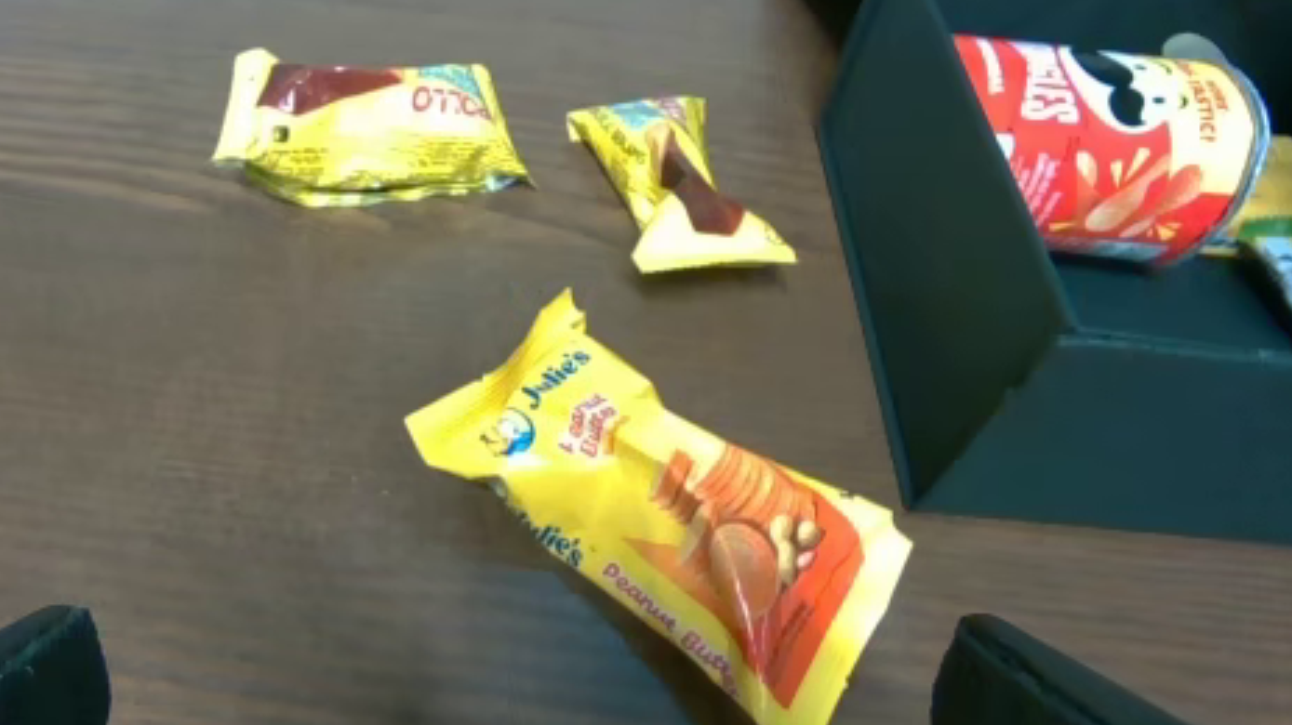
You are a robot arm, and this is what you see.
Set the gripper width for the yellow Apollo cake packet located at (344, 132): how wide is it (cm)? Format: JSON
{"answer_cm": 4.5}
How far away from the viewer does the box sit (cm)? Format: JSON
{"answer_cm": 20.6}
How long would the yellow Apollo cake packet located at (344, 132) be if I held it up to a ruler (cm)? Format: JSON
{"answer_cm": 9.5}
